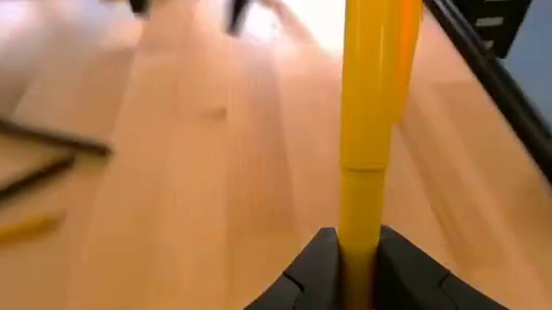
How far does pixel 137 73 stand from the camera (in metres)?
0.382

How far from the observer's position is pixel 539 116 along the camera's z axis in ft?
0.989

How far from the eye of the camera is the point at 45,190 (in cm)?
28.8

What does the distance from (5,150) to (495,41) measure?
27.59 inches

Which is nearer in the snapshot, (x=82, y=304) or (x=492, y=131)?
(x=82, y=304)

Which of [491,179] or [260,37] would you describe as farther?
[260,37]

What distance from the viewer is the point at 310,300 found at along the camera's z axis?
0.203 feet

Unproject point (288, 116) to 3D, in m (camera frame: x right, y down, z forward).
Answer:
(0.012, -0.033, 0.327)

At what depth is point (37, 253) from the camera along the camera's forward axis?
251 mm

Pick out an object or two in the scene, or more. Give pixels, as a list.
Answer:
- yellow pen (376, 105)

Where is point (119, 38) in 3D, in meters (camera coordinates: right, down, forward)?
(-0.168, -0.125, 0.427)

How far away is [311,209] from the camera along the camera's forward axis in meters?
0.260

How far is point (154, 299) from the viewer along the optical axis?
0.225m

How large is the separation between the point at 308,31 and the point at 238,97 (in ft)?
0.423

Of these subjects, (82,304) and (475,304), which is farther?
(82,304)

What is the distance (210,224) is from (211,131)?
0.092m

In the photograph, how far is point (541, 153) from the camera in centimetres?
27.5

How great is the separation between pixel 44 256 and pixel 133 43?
0.252m
